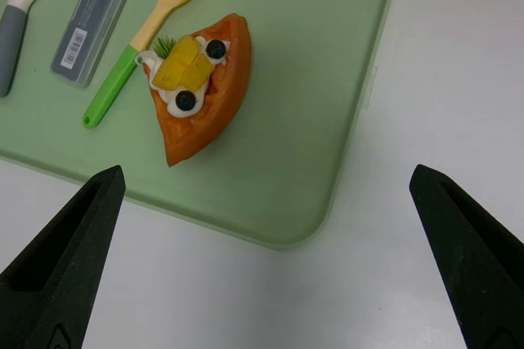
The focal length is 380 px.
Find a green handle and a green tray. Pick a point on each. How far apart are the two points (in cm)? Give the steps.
Green handle: pixel (121, 70), depth ≈ 30.2 cm
Green tray: pixel (252, 189), depth ≈ 27.6 cm
Difference across the image ≈ 14.2 cm
Depth difference = 30.2 - 27.6 = 2.6 cm
Straight-line distance = √(difference across the image² + depth difference²) = √(14.2² + 2.6²) = 14.4 cm
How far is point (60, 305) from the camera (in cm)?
7.5
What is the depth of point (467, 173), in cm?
23.7
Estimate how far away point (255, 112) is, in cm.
27.9
